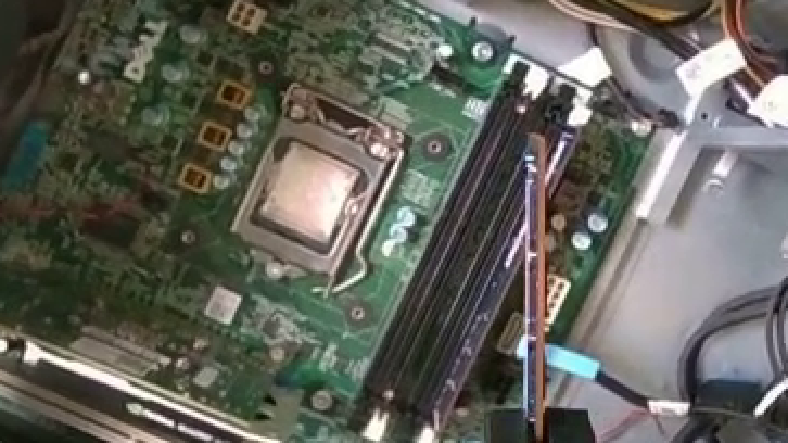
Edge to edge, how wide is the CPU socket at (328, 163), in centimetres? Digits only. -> 4.9
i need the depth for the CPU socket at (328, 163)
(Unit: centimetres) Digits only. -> 34.3
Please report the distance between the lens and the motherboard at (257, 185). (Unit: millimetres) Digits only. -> 342
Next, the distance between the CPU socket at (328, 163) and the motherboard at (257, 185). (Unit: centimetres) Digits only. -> 3.0
